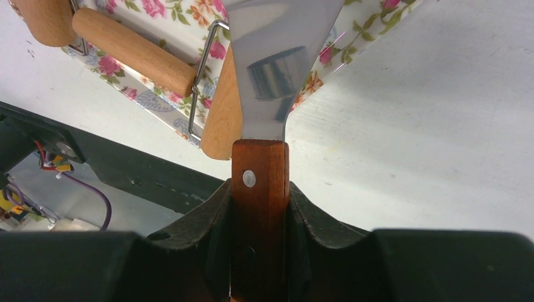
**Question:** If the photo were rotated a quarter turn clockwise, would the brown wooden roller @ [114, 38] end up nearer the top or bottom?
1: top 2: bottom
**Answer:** 1

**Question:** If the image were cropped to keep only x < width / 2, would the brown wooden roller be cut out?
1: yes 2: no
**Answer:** 2

